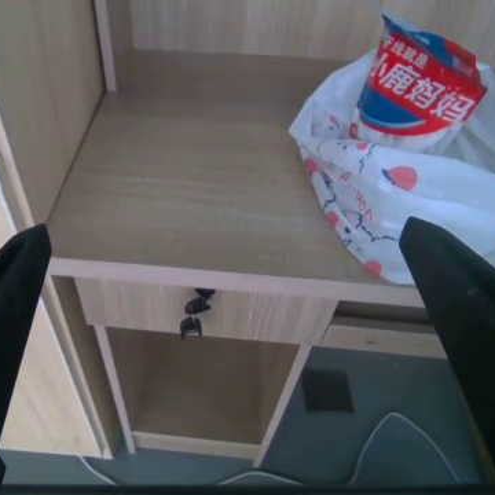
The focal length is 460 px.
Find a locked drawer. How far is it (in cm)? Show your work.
Location: (124, 304)
Endpoints: (81, 302), (328, 322)
Size in the image = sqrt((328 - 81)**2 + (322 - 302)**2) = 248 px
Physical size ~ 28.1 cm
Distance from the camera = focal length * physical size / size in the image = 460 * 28.1 / 248 = 52.1 cm
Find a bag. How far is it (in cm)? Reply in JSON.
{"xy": [473, 190], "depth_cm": 39.2}
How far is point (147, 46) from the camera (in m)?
0.714
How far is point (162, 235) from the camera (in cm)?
47.2
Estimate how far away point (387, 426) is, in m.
1.052
